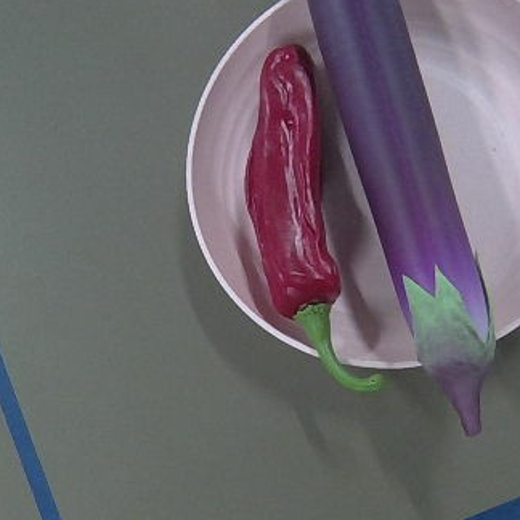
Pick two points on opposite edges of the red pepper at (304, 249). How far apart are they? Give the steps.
Physical size: about 15.9 cm
Endpoints: (263, 65), (333, 378)
Size in pixels = sqrt((333 - 263)^2 + (378 - 65)^2) = 321 px
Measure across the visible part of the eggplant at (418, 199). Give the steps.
Physical size: about 3.6 cm
Endpoints: (372, 213), (451, 190)
Size in pixels = sqrt((451 - 372)^2 + (213 - 190)^2) = 82 px
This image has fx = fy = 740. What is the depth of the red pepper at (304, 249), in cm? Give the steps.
Distance = focal length * physical size / size in pixels = 740 * 15.9 / 321 = 36.7 cm
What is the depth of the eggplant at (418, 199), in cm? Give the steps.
Distance = focal length * physical size / size in pixels = 740 * 3.6 / 82 = 32.5 cm
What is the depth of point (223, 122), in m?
0.382
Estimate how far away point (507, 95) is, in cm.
37.2
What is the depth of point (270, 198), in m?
0.353
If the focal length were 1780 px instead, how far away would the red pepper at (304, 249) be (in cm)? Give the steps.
Distance = focal length * physical size / size in pixels = 1780 * 15.9 / 321 = 88.2 cm
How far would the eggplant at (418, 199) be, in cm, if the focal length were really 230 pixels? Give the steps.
Distance = focal length * physical size / size in pixels = 230 * 3.6 / 82 = 10.1 cm
